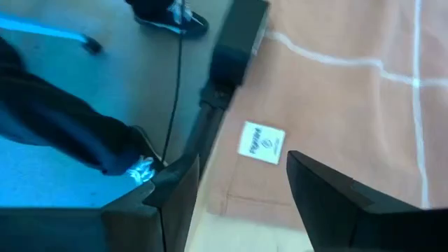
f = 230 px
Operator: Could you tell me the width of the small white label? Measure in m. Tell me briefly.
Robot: 0.032 m
